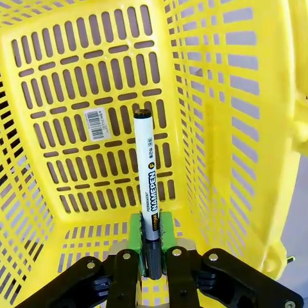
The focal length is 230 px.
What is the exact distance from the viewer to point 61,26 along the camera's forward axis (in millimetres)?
209

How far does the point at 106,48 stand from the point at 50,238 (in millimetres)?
252

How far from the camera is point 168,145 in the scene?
0.282 meters

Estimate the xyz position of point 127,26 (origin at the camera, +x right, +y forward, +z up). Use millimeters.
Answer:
(-26, 218, 135)

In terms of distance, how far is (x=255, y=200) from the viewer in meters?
0.127

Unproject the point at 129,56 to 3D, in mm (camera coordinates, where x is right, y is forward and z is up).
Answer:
(-25, 232, 104)

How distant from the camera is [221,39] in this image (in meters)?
0.121

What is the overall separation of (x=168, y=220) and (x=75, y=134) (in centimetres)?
17.8

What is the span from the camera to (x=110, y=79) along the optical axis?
24.1 centimetres

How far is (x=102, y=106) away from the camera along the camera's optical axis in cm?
25.4

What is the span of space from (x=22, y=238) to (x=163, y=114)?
0.218 m

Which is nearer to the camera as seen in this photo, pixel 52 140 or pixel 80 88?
pixel 80 88

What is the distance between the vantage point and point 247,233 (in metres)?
0.142

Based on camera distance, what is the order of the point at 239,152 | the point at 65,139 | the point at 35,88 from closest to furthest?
the point at 239,152 < the point at 35,88 < the point at 65,139

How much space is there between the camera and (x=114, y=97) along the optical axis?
0.821ft

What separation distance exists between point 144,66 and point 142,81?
0.054ft

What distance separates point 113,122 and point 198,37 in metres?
0.146

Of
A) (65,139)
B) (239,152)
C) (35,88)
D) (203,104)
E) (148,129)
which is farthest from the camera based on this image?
(65,139)

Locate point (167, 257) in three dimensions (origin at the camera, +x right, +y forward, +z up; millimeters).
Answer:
(7, 100, -48)

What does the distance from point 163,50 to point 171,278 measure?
0.217 m

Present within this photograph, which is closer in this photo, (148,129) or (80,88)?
(148,129)

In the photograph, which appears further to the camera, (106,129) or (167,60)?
(106,129)

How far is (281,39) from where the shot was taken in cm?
7.3
